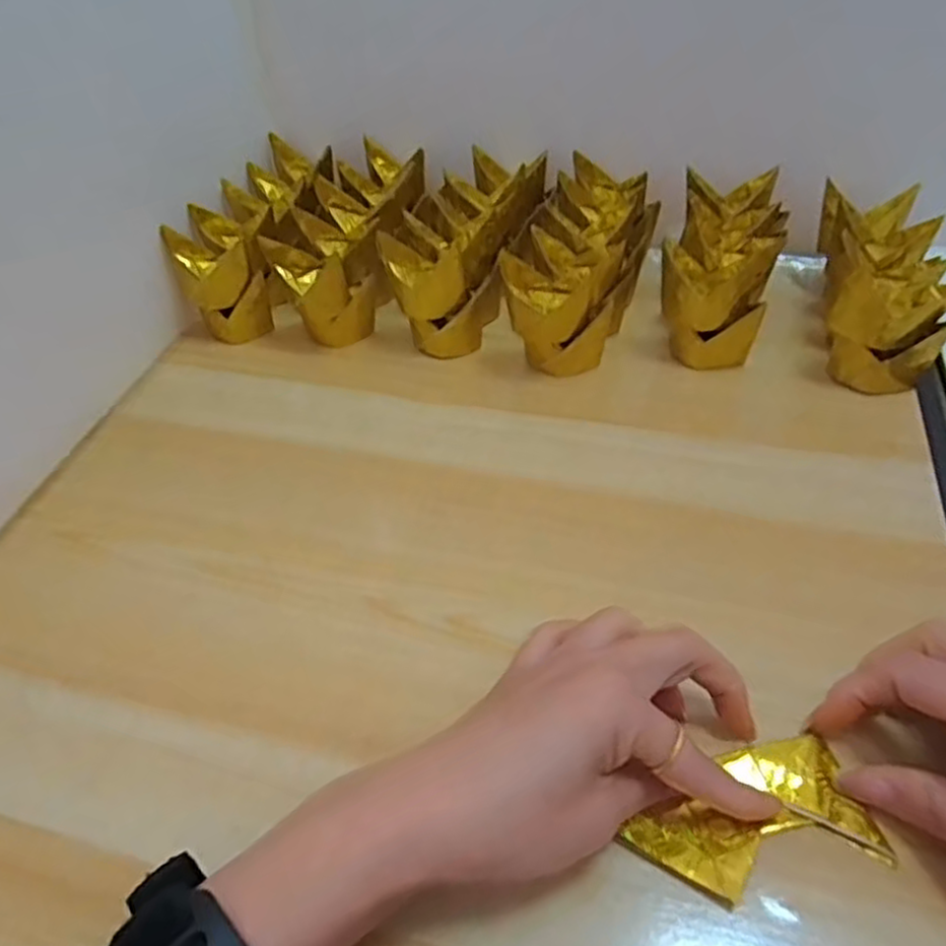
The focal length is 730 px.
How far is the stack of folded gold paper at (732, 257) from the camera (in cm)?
46.0
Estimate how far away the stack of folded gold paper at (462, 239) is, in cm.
49.2
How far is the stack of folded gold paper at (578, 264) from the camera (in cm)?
47.9
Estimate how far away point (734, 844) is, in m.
0.254
